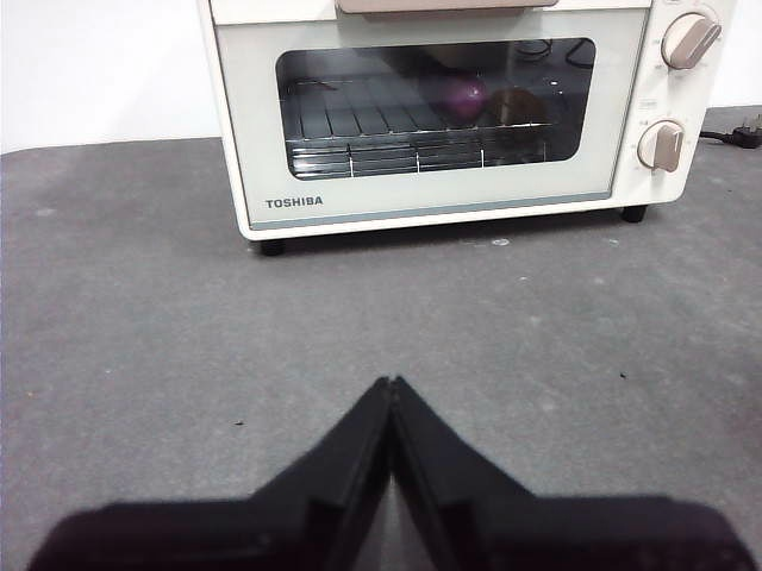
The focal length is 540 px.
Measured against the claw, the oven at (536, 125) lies right.
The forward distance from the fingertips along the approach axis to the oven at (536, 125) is 31.7 cm.
